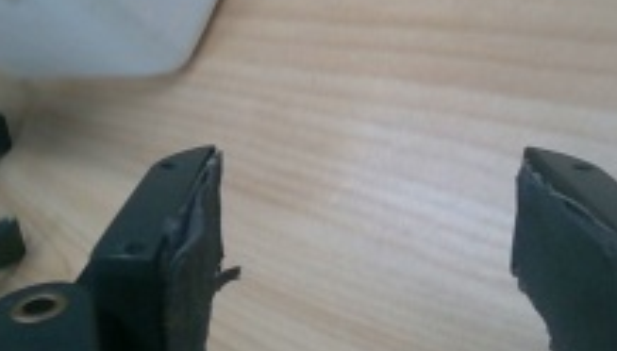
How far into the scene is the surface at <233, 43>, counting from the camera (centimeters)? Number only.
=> 26.3
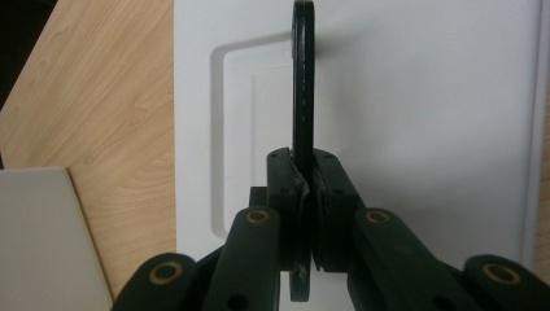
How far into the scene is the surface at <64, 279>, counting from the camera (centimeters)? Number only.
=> 31.4
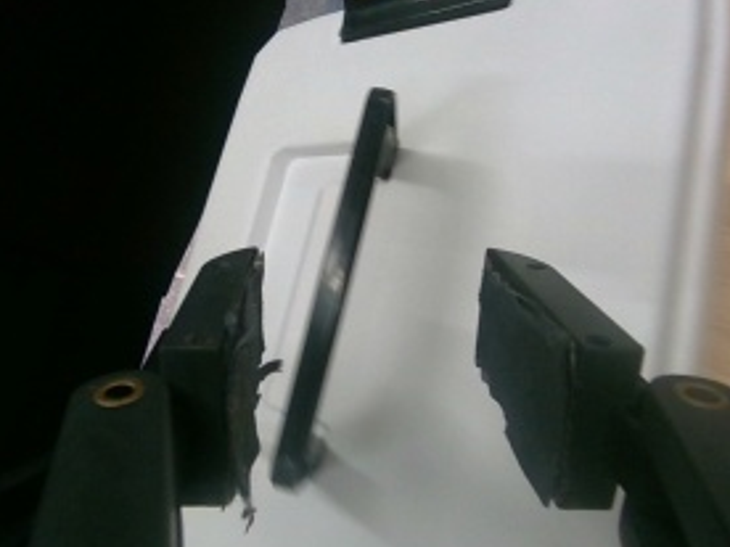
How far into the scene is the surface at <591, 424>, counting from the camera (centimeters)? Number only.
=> 7.7
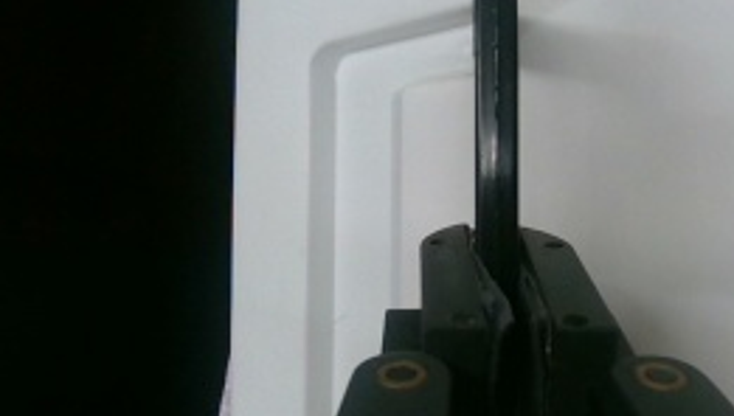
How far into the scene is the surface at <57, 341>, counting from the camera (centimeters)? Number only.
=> 98.5
